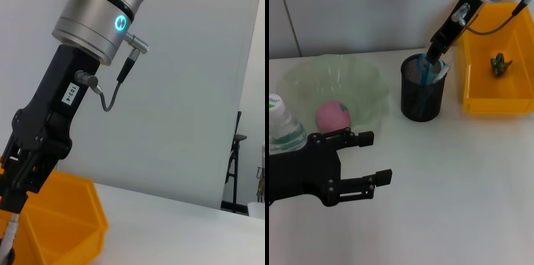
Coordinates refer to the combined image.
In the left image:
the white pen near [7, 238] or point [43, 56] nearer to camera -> The white pen near [7, 238]
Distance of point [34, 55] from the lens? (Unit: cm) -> 71.2 centimetres
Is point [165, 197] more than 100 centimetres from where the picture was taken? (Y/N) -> N
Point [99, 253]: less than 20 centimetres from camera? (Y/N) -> N
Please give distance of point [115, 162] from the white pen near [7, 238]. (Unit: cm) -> 52.7 centimetres
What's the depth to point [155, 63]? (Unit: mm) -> 814 millimetres
